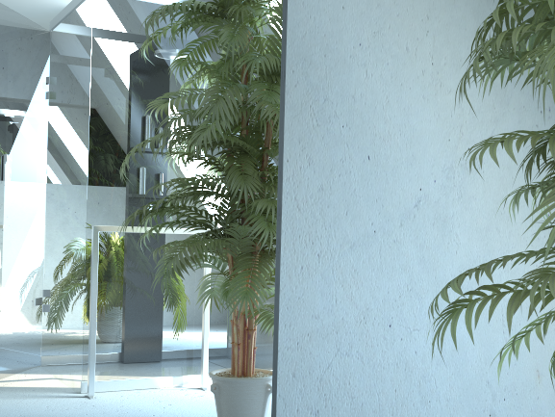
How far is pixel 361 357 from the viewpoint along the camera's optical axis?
2.56 meters

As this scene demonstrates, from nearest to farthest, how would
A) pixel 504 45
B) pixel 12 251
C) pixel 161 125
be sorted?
pixel 504 45 → pixel 12 251 → pixel 161 125

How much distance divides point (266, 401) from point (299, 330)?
22 cm

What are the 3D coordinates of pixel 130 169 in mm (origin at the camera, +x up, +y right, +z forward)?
(100, -383, 2277)

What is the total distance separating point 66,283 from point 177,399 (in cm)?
43

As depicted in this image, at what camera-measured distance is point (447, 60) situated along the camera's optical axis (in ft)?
8.92

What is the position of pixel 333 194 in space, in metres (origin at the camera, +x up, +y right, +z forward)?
(0.04, 0.17, 2.53)

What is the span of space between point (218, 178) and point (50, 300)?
1.81ft

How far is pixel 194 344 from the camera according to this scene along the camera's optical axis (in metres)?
2.35

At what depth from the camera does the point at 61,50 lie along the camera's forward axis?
86.9 inches

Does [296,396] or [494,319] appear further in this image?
[494,319]

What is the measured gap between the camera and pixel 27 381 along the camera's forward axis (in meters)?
2.15

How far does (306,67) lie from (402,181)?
0.47 meters

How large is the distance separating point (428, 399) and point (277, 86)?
109 centimetres

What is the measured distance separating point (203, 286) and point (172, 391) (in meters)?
0.29

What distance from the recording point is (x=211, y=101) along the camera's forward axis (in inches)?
93.7

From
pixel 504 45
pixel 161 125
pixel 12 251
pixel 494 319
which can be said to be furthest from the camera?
pixel 494 319

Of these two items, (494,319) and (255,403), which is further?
(494,319)

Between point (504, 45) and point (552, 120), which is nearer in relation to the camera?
point (504, 45)

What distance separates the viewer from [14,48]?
216 centimetres

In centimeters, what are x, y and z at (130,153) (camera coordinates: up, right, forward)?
(14, -38, 228)

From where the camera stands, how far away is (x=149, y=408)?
229cm

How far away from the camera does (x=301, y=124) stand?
8.15 ft
